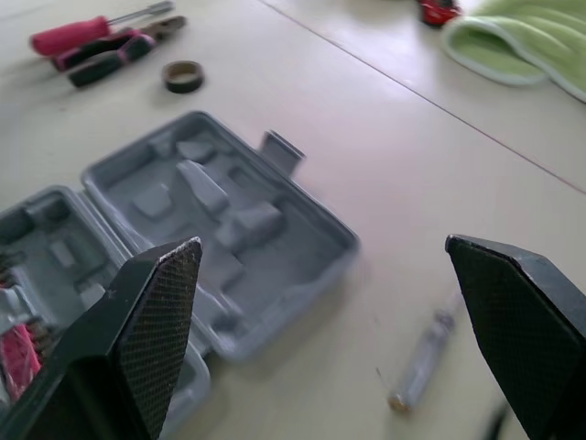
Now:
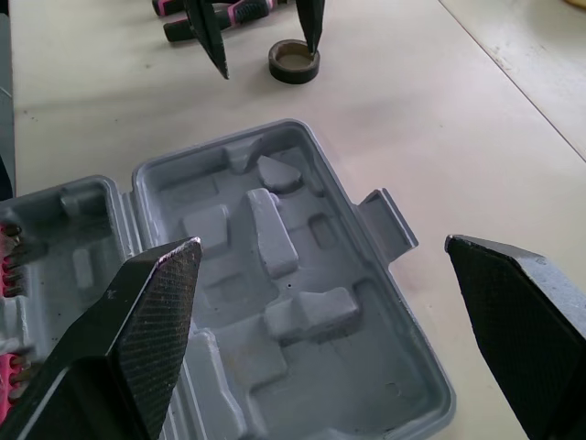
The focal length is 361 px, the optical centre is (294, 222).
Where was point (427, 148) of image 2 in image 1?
[299, 107]
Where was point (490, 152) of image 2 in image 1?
[343, 99]
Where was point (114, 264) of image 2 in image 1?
[90, 244]
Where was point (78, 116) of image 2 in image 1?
[14, 159]
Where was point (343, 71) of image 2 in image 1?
[223, 74]
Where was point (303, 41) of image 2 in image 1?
[185, 60]
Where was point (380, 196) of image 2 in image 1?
[271, 136]
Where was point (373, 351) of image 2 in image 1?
[300, 237]
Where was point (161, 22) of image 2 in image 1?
[63, 75]
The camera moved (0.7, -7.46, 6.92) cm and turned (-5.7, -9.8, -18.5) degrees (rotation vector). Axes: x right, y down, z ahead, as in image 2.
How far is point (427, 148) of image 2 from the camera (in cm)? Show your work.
In image 1: (299, 107)
Lens distortion: small
With the camera's turn undone = (299, 107) rotated by (5.7, 9.8, 18.5) degrees = (407, 81)
Disparity in y = 81 - 148 = -67 px
Pixels from centre = 81 - 222 = -141 px
Depth = (focal length × move down - pixels from centre × move ahead) / disparity = (361 × (-7.46) - (-141) × 6.92) / (-67) = (-2693.06 - (-975.72)) / (-67) = -1717.34 / (-67) = 25.6 cm
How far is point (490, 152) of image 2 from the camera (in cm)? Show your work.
In image 1: (343, 99)
Lens distortion: small
With the camera's turn undone = (343, 99) rotated by (5.7, 9.8, 18.5) degrees = (457, 85)
Disparity in y = 85 - 152 = -67 px
Pixels from centre = 85 - 222 = -137 px
Depth = (focal length × move down - pixels from centre × move ahead) / disparity = (361 × (-7.46) - (-137) × 6.92) / (-67) = (-2693.06 - (-948.04)) / (-67) = -1745.02 / (-67) = 26.0 cm
